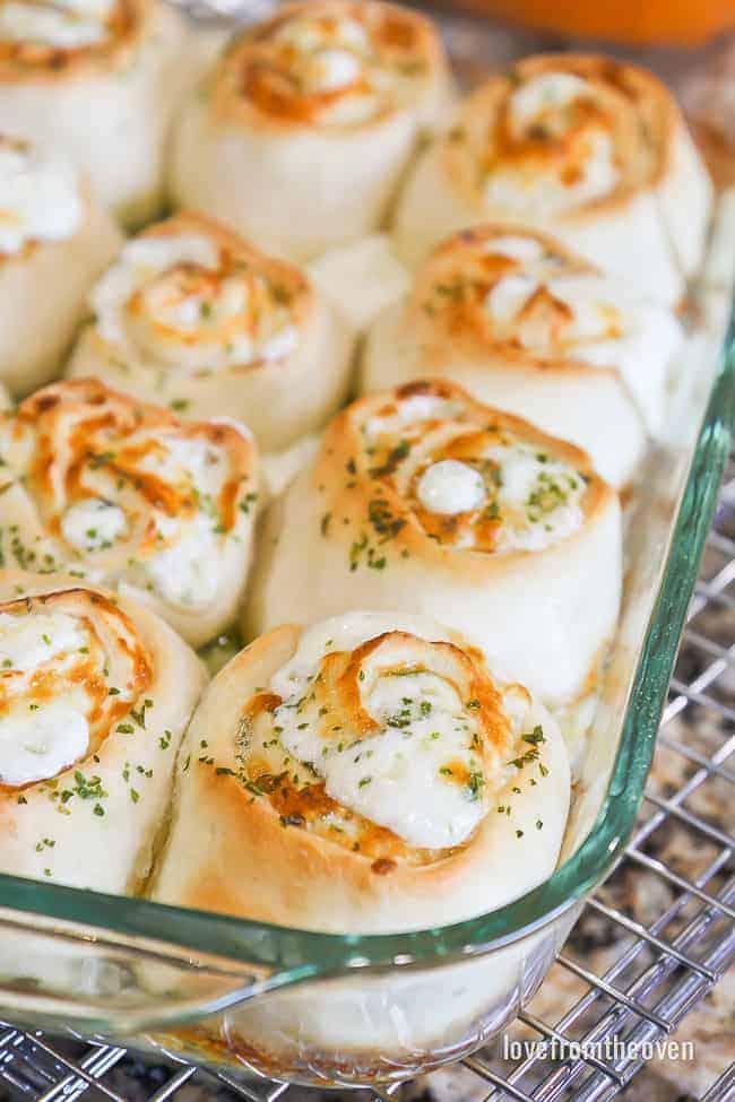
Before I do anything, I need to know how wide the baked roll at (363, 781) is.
about 7.0 cm
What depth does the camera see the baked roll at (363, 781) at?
about 36.7 cm
